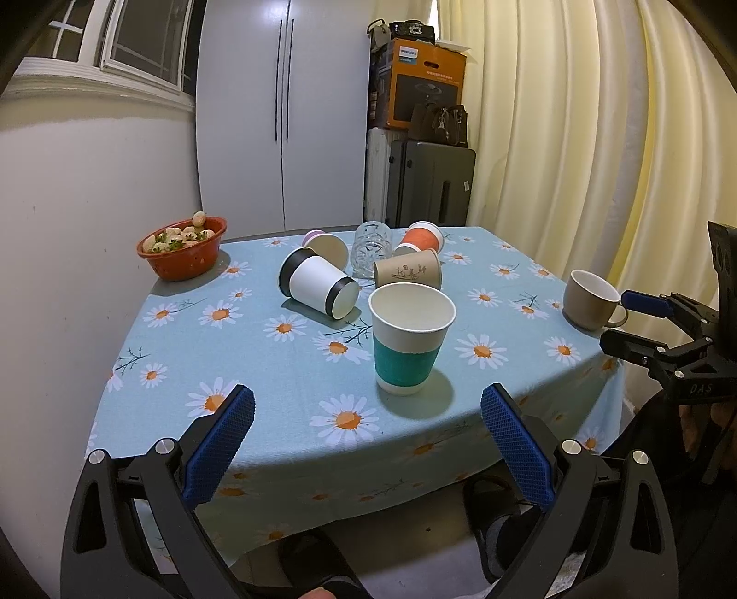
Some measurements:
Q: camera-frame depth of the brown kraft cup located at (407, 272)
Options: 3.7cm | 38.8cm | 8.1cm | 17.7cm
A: 38.8cm
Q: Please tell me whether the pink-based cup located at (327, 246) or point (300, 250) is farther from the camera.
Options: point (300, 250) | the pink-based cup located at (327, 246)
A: the pink-based cup located at (327, 246)
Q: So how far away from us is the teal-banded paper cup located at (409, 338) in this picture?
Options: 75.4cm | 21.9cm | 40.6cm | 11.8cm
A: 21.9cm
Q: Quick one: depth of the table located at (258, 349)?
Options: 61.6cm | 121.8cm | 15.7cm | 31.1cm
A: 31.1cm
